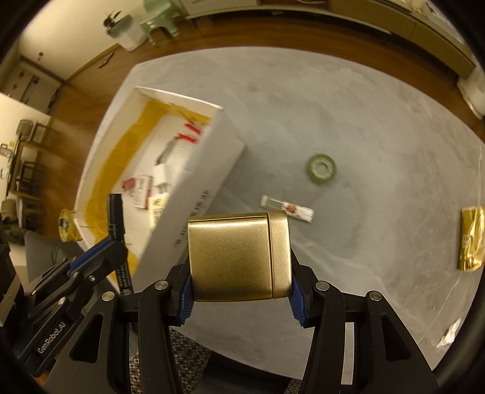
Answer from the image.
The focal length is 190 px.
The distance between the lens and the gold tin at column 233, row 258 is 9.1cm.
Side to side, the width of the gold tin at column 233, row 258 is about 5.3cm.
